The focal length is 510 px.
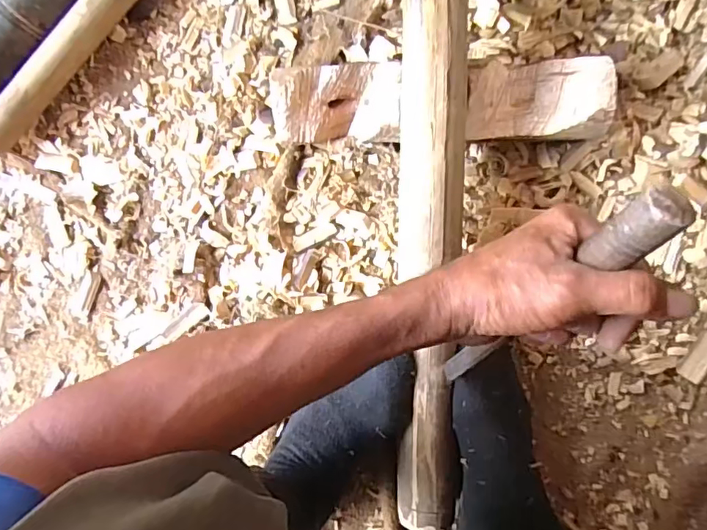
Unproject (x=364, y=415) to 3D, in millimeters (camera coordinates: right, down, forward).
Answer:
(8, 131, 453)

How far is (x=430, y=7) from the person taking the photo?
1.323 ft

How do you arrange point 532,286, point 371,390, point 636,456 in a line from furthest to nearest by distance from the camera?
point 636,456 → point 371,390 → point 532,286

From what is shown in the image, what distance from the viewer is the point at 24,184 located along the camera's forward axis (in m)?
0.536

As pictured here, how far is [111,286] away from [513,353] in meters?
0.419

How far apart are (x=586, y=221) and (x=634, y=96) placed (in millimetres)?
264

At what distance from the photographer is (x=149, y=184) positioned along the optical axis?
52.8cm

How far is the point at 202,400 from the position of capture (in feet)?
0.891

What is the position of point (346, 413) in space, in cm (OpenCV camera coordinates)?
(-0.7, 13.0, 45.7)

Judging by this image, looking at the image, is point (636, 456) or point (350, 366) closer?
point (350, 366)

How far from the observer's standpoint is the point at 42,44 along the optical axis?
0.488 meters

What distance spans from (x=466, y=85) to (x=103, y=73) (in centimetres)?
38.0

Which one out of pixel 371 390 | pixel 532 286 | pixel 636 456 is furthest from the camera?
pixel 636 456

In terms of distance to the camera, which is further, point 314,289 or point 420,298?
point 314,289

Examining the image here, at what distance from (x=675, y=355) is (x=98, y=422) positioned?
492mm

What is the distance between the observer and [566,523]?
19.96 inches

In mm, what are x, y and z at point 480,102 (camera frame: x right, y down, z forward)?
(111, -145, 456)

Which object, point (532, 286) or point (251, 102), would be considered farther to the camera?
point (251, 102)

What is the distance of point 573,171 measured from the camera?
49.8 cm

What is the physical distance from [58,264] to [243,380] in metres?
0.371

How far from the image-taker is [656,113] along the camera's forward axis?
0.489m

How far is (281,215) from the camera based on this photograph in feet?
1.682

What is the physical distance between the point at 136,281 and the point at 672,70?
0.568 m
